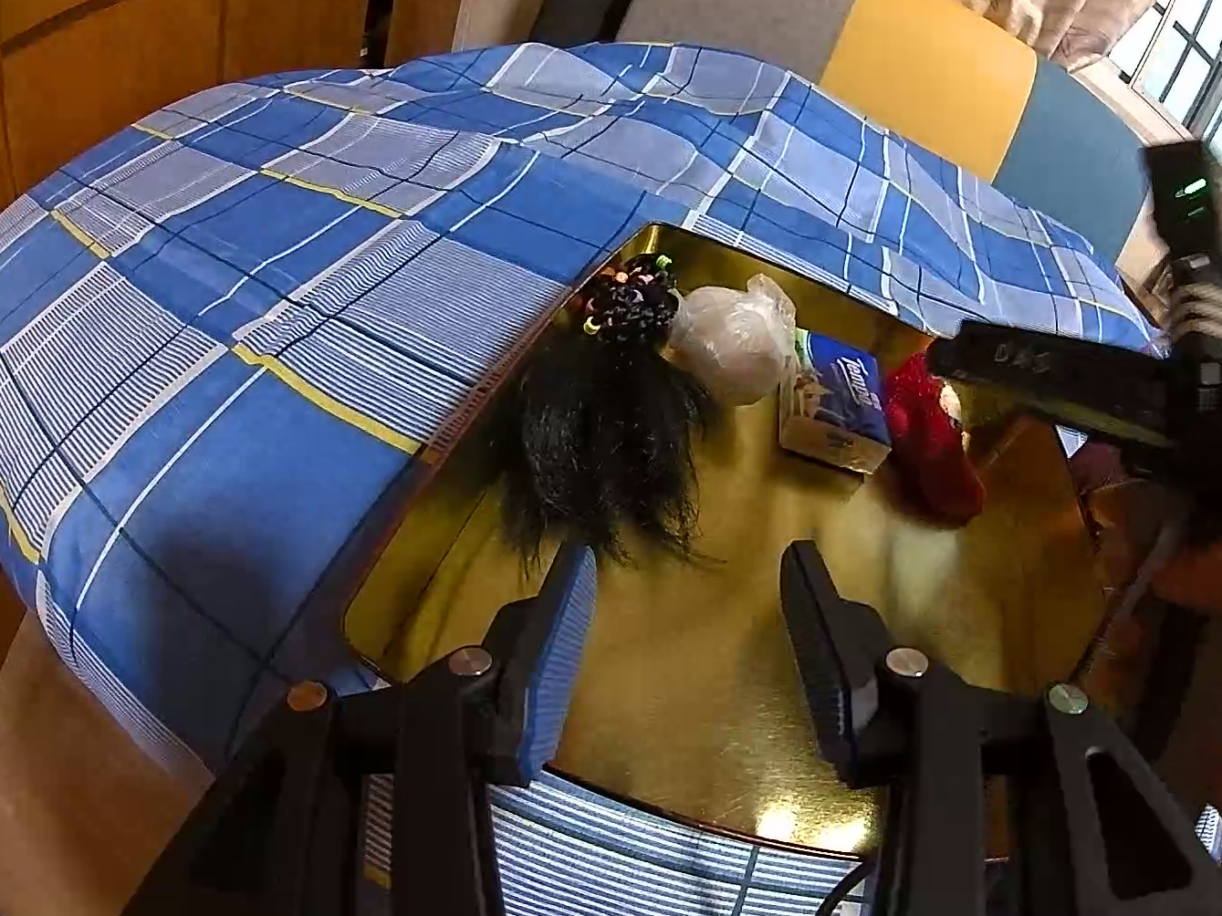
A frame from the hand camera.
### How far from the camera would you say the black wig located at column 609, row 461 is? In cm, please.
22.2 cm

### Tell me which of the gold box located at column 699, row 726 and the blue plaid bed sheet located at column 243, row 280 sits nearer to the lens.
the gold box

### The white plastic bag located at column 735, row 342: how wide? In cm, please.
6.2 cm

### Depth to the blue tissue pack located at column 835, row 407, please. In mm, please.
261 mm

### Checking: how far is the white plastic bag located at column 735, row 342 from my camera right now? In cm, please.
25.3 cm

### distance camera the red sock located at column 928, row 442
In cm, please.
27.4 cm

